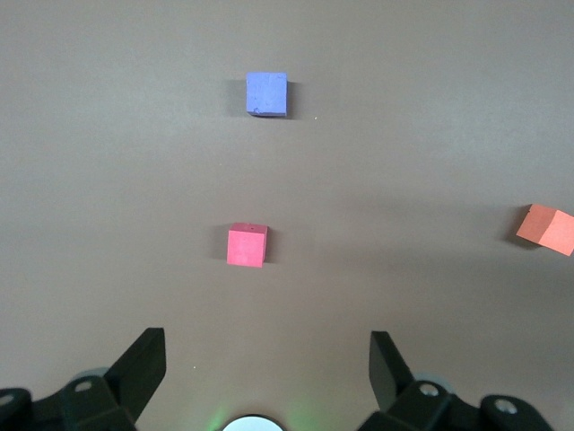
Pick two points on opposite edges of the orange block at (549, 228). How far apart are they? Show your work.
True size ≈ 6.4 cm
Edge pixels: (543, 246), (556, 209)
Size in pixels = √((556 - 543)² + (246 - 209)²) = 39 px
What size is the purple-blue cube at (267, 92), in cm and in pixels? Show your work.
True size ≈ 6.6 cm
Edge pixels: (267, 72), (267, 117)
Size in pixels = 117 - 72 = 45 px
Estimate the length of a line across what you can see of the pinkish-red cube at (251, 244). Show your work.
True size ≈ 6.3 cm
Edge pixels: (228, 243), (265, 246)
Size in pixels = √((265 - 228)² + (246 - 243)²) = 37 px
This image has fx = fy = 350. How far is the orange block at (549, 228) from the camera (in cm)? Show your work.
Distance from the camera = focal length · true size / size in pixels = 350 · 6.4 / 39 = 57.4 cm
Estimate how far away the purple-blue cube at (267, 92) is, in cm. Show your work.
Distance from the camera = focal length · true size / size in pixels = 350 · 6.6 / 45 = 51.3 cm
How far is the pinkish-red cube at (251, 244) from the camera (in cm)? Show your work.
Distance from the camera = focal length · true size / size in pixels = 350 · 6.3 / 37 = 59.6 cm
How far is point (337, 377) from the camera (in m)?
0.69
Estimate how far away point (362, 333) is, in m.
0.67
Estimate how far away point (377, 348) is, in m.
0.14
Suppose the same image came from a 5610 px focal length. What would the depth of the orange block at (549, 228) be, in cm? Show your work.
Distance from the camera = focal length · true size / size in pixels = 5610 · 6.4 / 39 = 920.6 cm
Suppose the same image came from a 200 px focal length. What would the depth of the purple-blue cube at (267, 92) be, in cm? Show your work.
Distance from the camera = focal length · true size / size in pixels = 200 · 6.6 / 45 = 29.3 cm
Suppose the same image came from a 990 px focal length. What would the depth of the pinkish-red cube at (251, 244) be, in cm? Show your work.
Distance from the camera = focal length · true size / size in pixels = 990 · 6.3 / 37 = 168.6 cm
